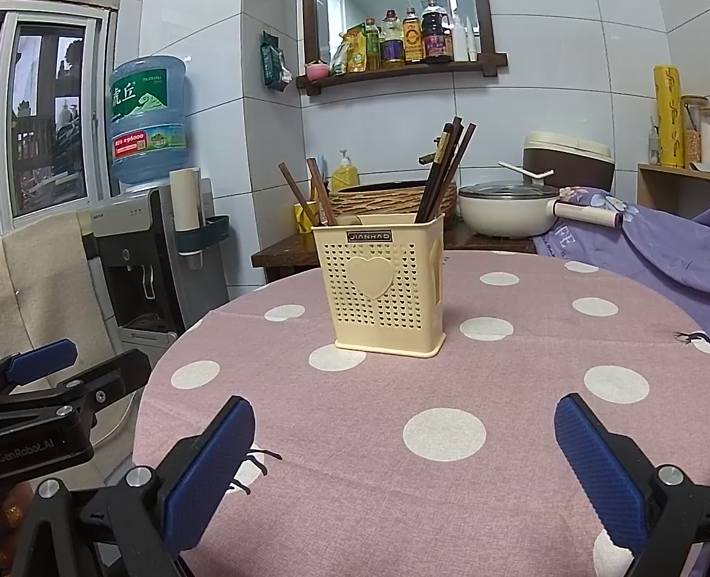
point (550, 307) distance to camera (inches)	19.4
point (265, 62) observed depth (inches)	41.5
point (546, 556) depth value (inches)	6.3
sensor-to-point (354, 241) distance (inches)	16.1
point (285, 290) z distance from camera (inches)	28.9
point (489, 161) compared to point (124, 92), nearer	point (124, 92)
